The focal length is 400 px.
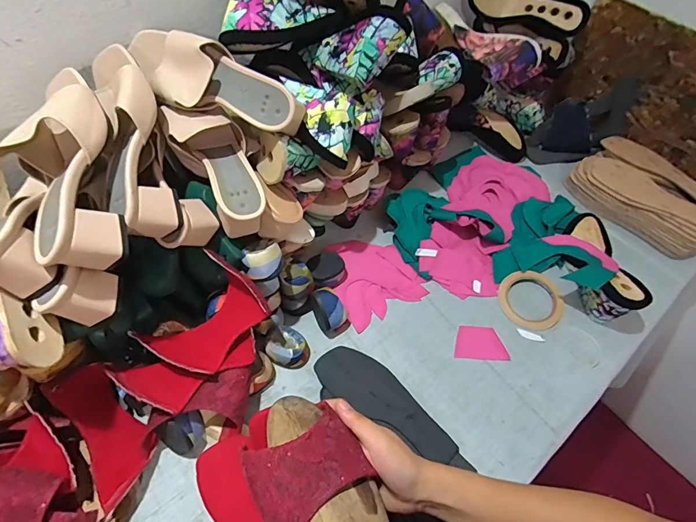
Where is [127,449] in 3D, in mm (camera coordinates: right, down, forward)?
(-279, 239, 506)

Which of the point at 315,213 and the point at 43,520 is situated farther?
the point at 315,213

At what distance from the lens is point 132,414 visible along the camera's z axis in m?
0.528

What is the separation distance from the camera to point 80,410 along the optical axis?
0.482 meters

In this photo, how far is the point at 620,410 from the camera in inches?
51.55

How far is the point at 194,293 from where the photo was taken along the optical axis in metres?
0.583

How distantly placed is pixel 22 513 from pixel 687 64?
3.872 ft

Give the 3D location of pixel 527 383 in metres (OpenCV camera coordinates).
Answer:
(0.260, 0.179, 0.586)

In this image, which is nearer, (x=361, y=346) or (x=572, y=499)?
(x=572, y=499)

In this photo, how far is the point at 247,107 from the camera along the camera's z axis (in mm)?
491

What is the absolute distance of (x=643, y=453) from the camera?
49.70 inches

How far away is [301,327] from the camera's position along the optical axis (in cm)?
62.5

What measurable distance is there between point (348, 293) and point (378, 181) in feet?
0.658

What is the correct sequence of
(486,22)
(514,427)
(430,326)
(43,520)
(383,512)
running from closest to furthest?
1. (383,512)
2. (43,520)
3. (514,427)
4. (430,326)
5. (486,22)

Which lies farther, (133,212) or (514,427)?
(514,427)

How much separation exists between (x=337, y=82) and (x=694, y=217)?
67.4 cm

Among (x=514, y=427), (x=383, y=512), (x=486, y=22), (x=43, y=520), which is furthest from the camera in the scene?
(x=486, y=22)

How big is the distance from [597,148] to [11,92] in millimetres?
1001

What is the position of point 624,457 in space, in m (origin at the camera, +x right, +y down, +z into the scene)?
(0.847, 0.604, 1.237)

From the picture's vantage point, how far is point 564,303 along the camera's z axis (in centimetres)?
66.6

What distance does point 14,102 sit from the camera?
0.477 metres

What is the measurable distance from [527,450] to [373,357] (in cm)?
23.5

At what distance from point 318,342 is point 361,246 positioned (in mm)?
192
